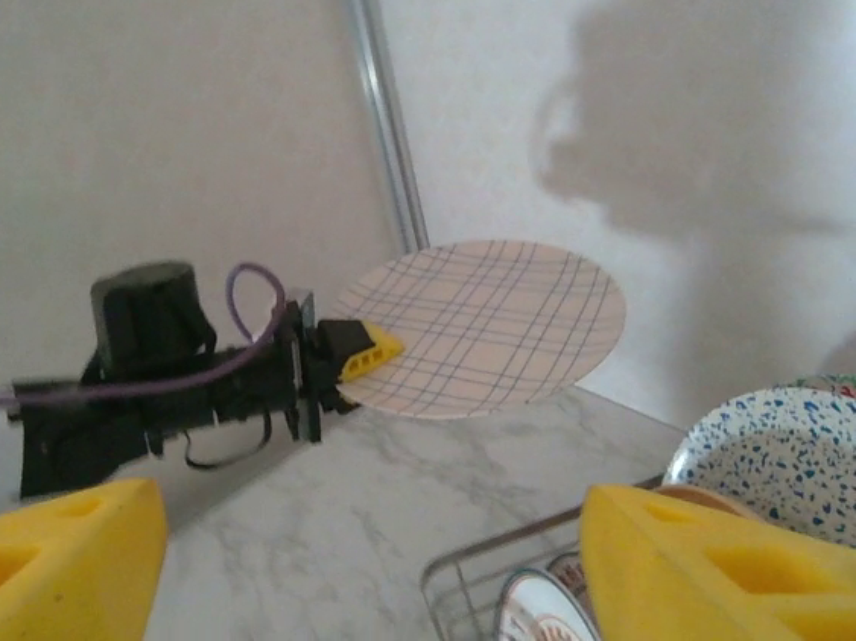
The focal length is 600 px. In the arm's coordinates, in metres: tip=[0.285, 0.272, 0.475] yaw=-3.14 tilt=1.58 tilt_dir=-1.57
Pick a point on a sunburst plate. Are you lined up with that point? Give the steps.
Sunburst plate: at (552, 614)
Spot straight below the gripper: below the image
Offset right in the image ≈ 0.050 m
Offset up in the image ≈ 0.204 m
Image right, in the arm's axes = (cos(yaw), sin(yaw)) = (cos(-3.14), sin(-3.14)) = (-1.000, -0.002)
Image up, in the arm's axes = (-sin(yaw), cos(yaw)) = (0.002, -1.000)
Move = offset right * image right + offset up * image up = 0.050 * (-1.000, -0.002) + 0.204 * (0.002, -1.000) = (-0.050, -0.204) m
New position = tip + move = (0.285, 0.272) + (-0.050, -0.204) = (0.235, 0.068) m
Length of the move = sqrt((-0.050)^2 + (-0.204)^2) = 0.210 m
Lined up (within 0.02 m)? 0.210 >= 0.02, so no
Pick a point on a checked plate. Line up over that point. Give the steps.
Checked plate: at (491, 324)
Spot straight below the gripper: below the image
Offset right in the image ≈ 0.057 m
Offset up in the image ≈ 0.361 m
Image right, in the arm's axes = (cos(yaw), sin(yaw)) = (cos(-3.14), sin(-3.14)) = (-1.000, -0.002)
Image up, in the arm's axes = (-sin(yaw), cos(yaw)) = (0.002, -1.000)
Move = offset right * image right + offset up * image up = 0.057 * (-1.000, -0.002) + 0.361 * (0.002, -1.000) = (-0.056, -0.361) m
New position = tip + move = (0.285, 0.272) + (-0.056, -0.361) = (0.229, -0.089) m
Length of the move = sqrt((-0.056)^2 + (-0.361)^2) = 0.365 m
Lined up before moving (within 0.02 m)? 0.365 >= 0.02, so no
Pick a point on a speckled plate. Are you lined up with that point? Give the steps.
Speckled plate: at (782, 461)
Spot straight below the gripper: below the image
Offset right in the image ≈ 0.226 m
Offset up in the image ≈ 0.256 m
Image right, in the arm's axes = (cos(yaw), sin(yaw)) = (cos(-3.14), sin(-3.14)) = (-1.000, -0.002)
Image up, in the arm's axes = (-sin(yaw), cos(yaw)) = (0.002, -1.000)
Move = offset right * image right + offset up * image up = 0.226 * (-1.000, -0.002) + 0.256 * (0.002, -1.000) = (-0.225, -0.256) m
New position = tip + move = (0.285, 0.272) + (-0.225, -0.256) = (0.060, 0.016) m
Length of the move = sqrt((-0.225)^2 + (-0.256)^2) = 0.341 m
Lined up (within 0.02 m)? 0.341 >= 0.02, so no
